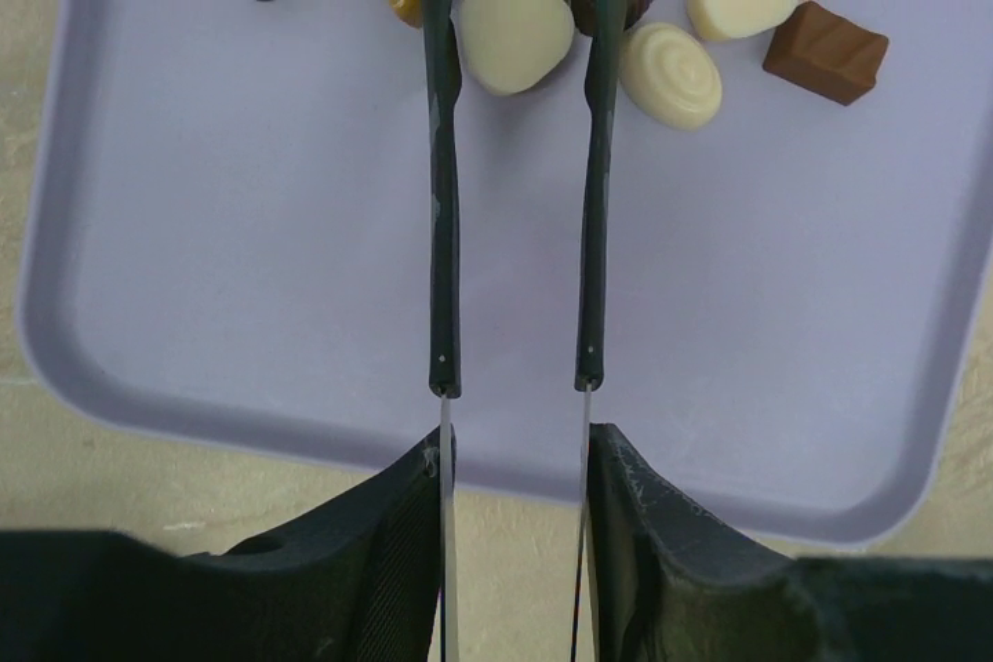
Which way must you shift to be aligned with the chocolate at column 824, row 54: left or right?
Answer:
Right.
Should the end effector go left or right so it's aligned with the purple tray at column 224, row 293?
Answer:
Left.
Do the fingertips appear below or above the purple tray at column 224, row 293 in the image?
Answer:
Below.
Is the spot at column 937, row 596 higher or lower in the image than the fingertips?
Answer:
Lower.
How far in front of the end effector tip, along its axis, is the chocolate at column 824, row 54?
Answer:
117 millimeters.
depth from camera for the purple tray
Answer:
188 millimeters.
